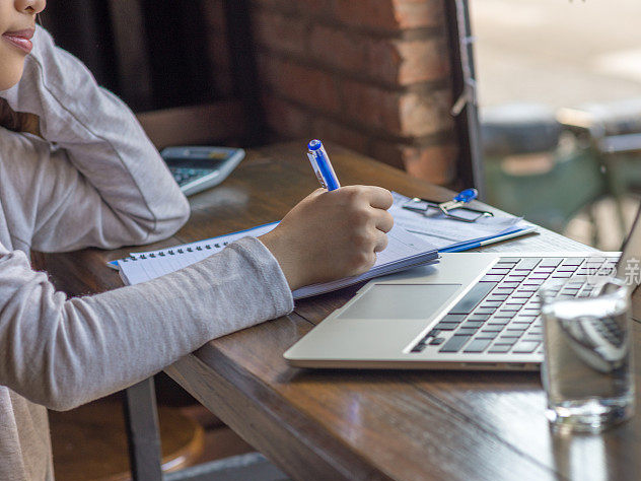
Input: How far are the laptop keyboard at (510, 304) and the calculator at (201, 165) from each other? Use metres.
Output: 0.564 metres
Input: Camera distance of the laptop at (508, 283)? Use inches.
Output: 42.0 inches
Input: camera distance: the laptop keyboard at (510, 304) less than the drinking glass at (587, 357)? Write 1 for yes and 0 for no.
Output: 0
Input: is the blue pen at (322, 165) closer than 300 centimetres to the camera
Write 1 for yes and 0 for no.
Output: 1
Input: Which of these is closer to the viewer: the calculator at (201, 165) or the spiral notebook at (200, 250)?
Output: the spiral notebook
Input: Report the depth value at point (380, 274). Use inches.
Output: 43.9 inches
